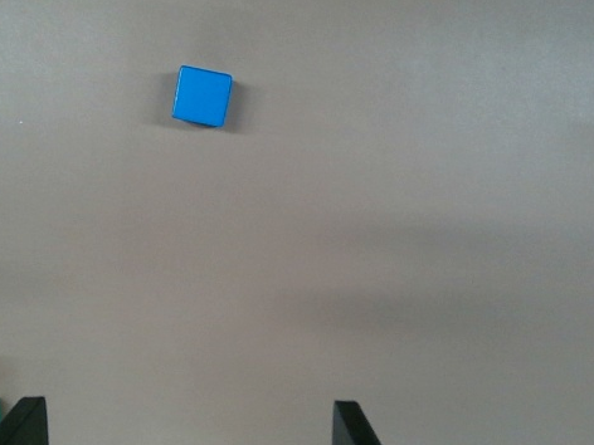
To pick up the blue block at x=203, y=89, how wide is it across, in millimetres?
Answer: Roughly 49 mm
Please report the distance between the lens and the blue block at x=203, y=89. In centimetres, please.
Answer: Roughly 45.4 cm
